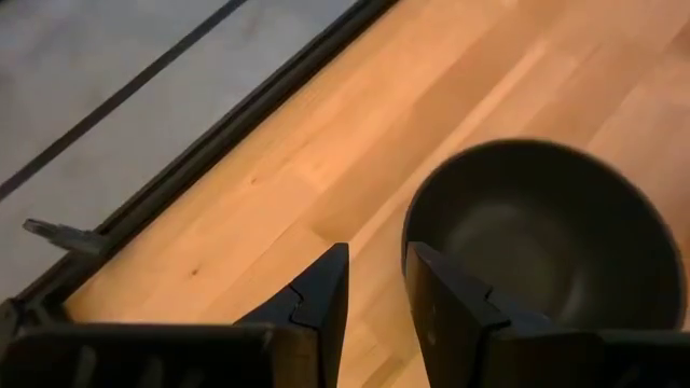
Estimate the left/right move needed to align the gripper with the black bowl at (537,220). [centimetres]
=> 13.4 centimetres right
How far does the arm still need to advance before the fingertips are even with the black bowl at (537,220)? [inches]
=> Around 5.8 inches
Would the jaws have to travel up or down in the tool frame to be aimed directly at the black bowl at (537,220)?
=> Down
